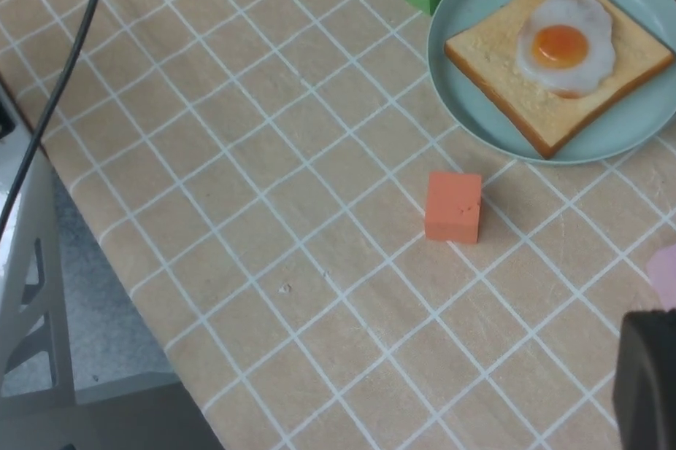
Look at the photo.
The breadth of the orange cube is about 1.3 inches.
